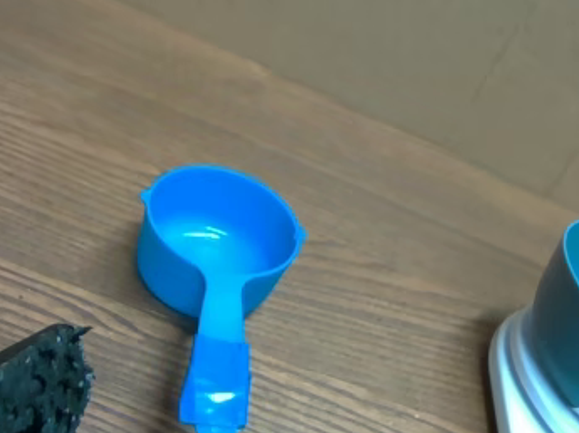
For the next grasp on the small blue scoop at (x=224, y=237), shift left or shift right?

Left

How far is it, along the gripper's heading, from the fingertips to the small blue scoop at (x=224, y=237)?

21.9 cm

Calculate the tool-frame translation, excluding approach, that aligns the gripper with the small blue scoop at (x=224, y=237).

Left by 8.3 cm; down by 12.2 cm

